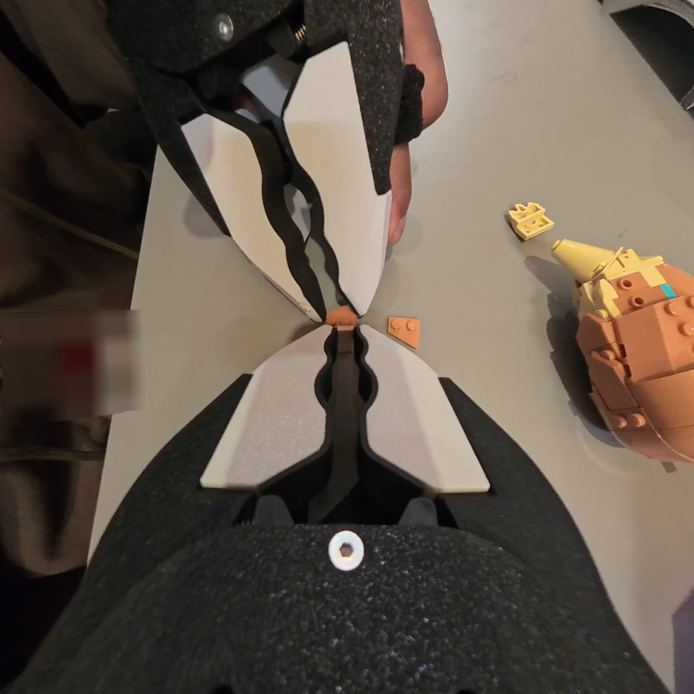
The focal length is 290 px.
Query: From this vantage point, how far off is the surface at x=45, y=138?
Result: Approximately 17.6 centimeters.
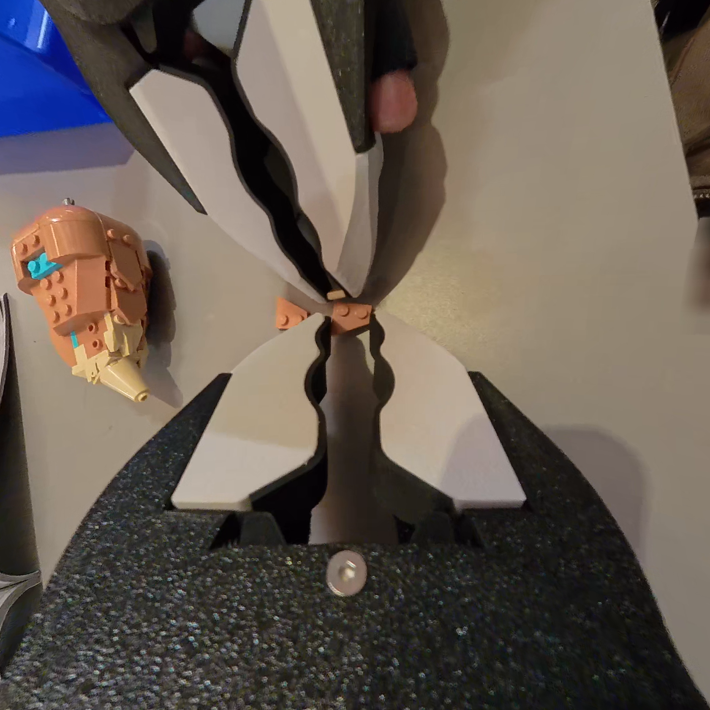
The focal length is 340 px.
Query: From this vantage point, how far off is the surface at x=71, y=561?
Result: Approximately 5.6 centimeters.
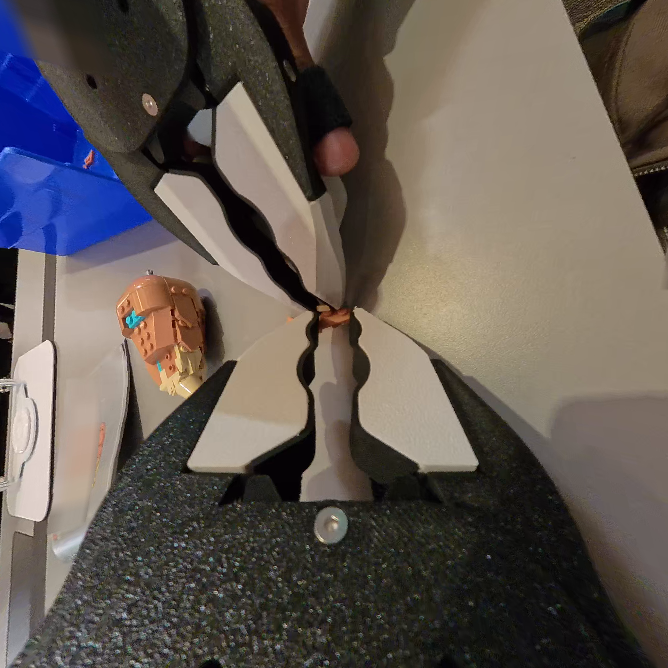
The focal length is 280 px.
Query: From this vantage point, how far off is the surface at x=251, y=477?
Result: Approximately 6.1 centimeters.
